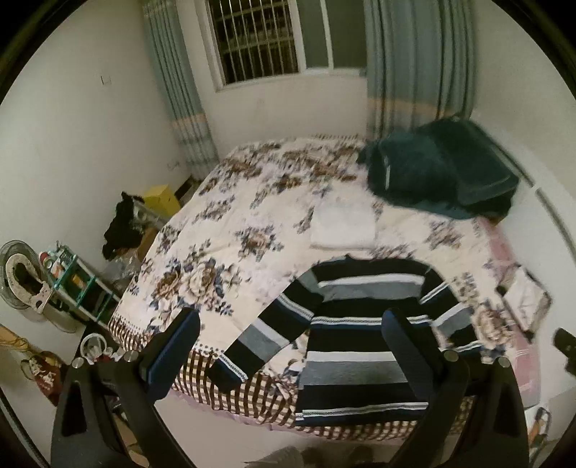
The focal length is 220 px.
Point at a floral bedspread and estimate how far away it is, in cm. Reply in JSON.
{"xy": [230, 251], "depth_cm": 87.8}
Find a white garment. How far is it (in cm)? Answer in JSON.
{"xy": [341, 225], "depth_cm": 85.5}
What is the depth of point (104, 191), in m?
1.413
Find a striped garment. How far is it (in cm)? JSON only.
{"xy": [352, 381], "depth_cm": 51.8}
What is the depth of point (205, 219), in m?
1.036
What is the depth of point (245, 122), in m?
2.095
